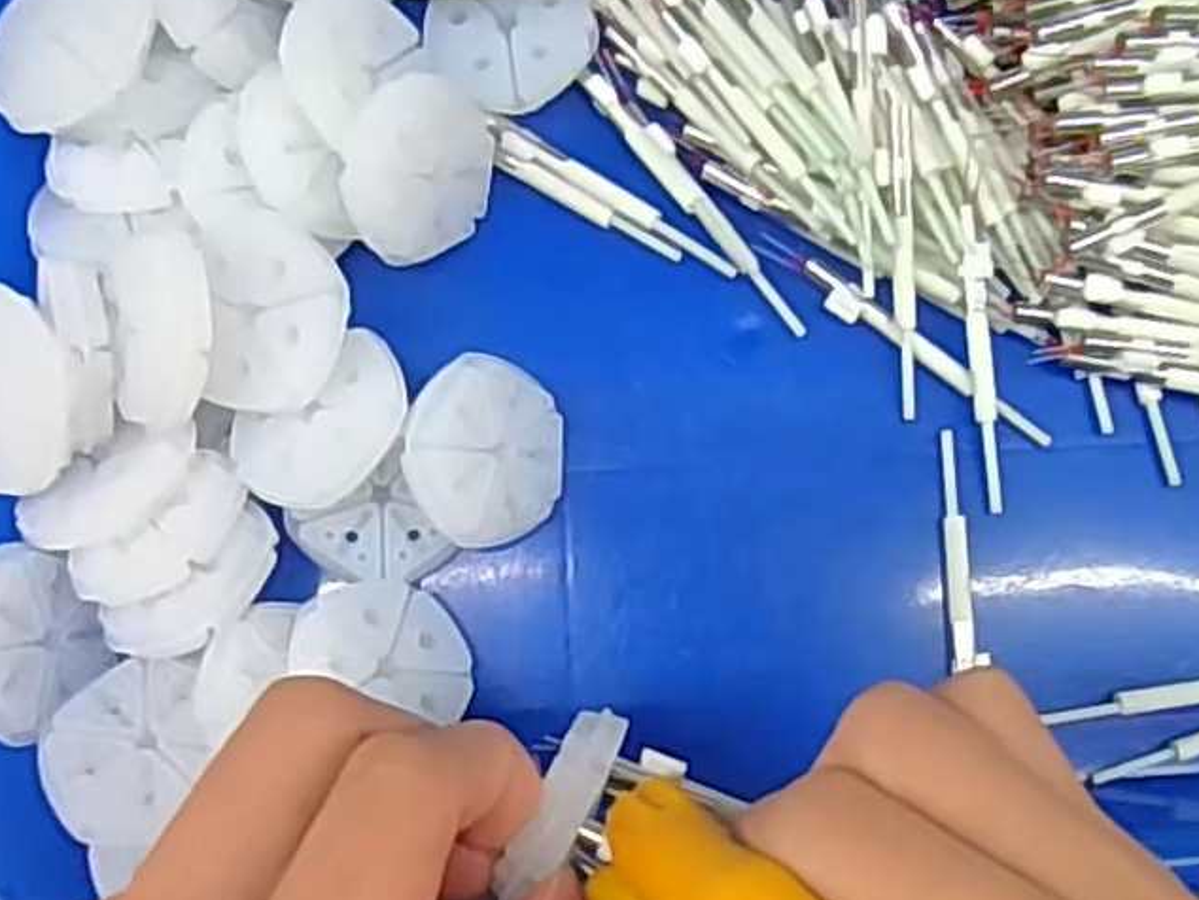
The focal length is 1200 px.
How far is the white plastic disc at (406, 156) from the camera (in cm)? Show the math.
Edges: (415, 69), (415, 265)
Real size ≈ 4.1 cm
Size in pixels = 265 - 69 = 196 px
Depth = focal length × real size / size in pixels = 1200 × 4.1 / 196 = 25.1 cm
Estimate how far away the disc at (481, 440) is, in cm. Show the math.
Edges: (481, 354), (481, 551)
Real size ≈ 4.1 cm
Size in pixels = 551 - 354 = 197 px
Depth = focal length × real size / size in pixels = 1200 × 4.1 / 197 = 25.0 cm
